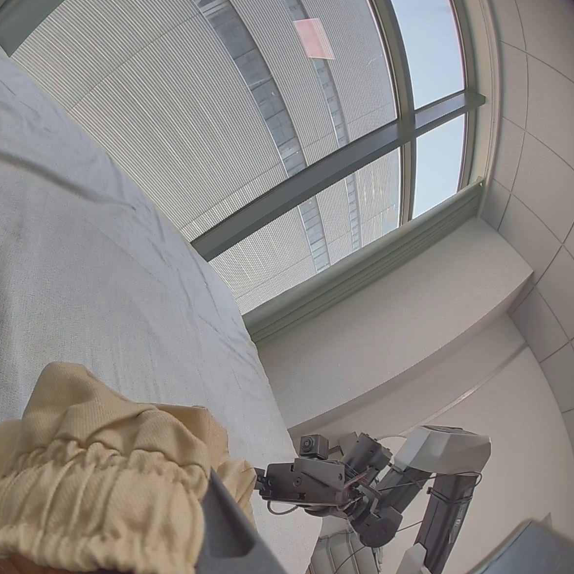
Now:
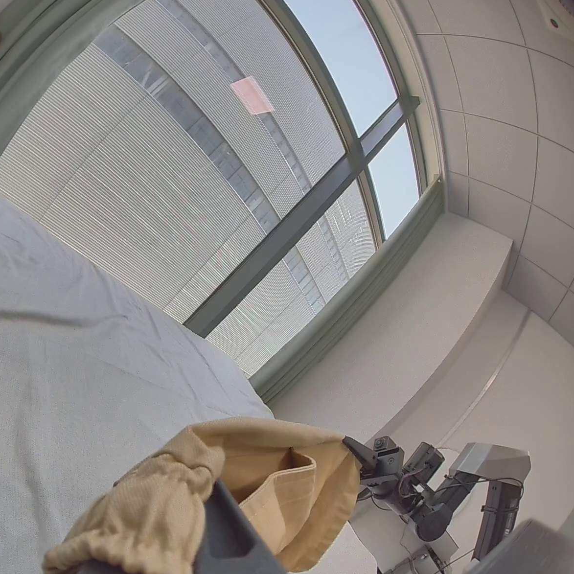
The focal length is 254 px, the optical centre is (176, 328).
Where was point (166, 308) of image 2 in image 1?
[173, 223]
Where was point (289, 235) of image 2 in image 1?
[313, 183]
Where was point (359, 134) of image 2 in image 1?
[416, 106]
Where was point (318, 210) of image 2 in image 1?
[350, 166]
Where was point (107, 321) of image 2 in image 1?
[114, 206]
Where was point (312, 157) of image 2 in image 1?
[360, 112]
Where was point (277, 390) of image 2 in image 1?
[264, 335]
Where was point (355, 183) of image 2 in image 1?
[398, 151]
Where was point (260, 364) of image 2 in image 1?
[253, 306]
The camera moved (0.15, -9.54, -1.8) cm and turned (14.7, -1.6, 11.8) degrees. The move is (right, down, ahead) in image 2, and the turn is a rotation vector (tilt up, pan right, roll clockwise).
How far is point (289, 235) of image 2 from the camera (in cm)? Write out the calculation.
Same point in image 1: (313, 183)
Lens distortion: too large to triangulate
Depth by eye ≈ 137.0 cm
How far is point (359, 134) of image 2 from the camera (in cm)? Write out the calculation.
Same point in image 1: (416, 106)
Lens distortion: too large to triangulate
Depth by eye ≈ 120.6 cm
